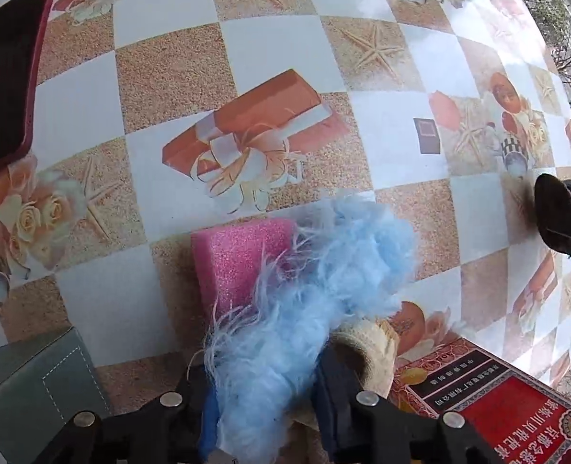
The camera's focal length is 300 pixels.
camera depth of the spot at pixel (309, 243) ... 127 mm
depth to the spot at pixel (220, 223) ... 154 mm
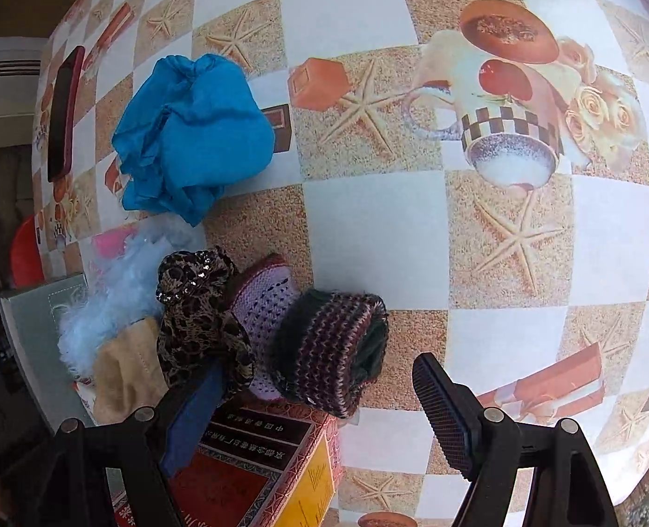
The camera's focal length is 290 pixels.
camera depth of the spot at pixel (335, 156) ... 126 mm
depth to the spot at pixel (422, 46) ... 99 mm
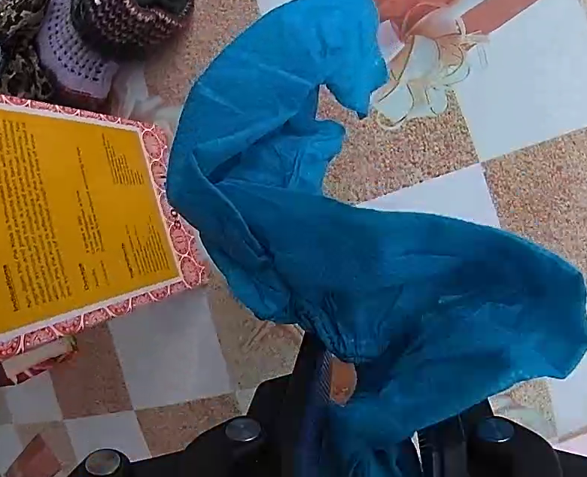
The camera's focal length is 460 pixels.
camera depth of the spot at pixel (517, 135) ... 163 mm
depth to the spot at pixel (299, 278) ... 97 mm
